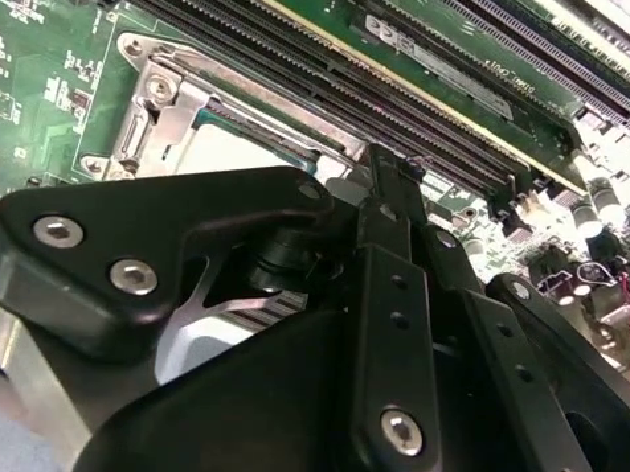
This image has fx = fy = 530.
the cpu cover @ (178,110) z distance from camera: 16.6 cm
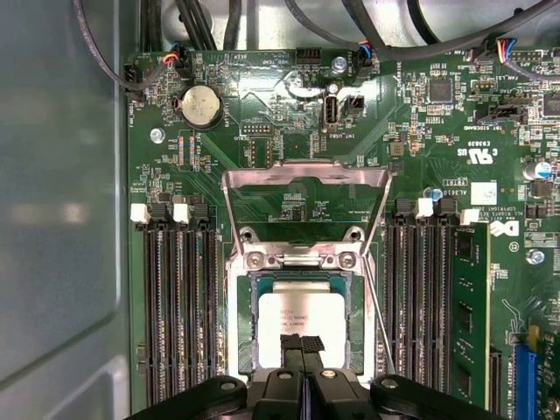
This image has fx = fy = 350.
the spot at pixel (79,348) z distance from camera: 14.2 cm
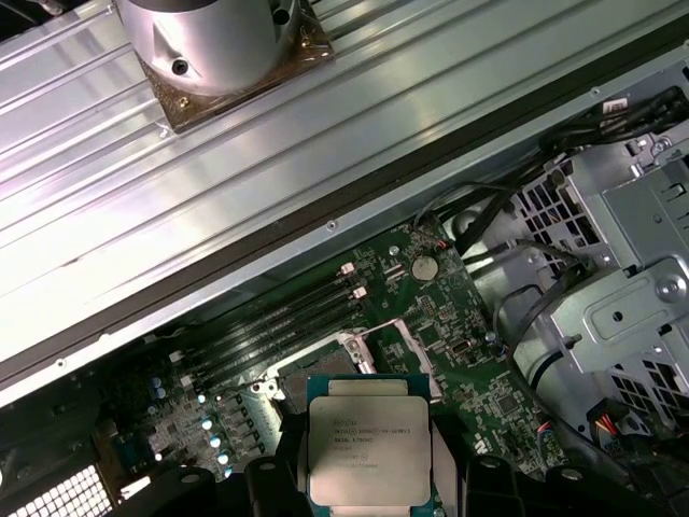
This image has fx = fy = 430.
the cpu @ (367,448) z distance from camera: 14.6 cm
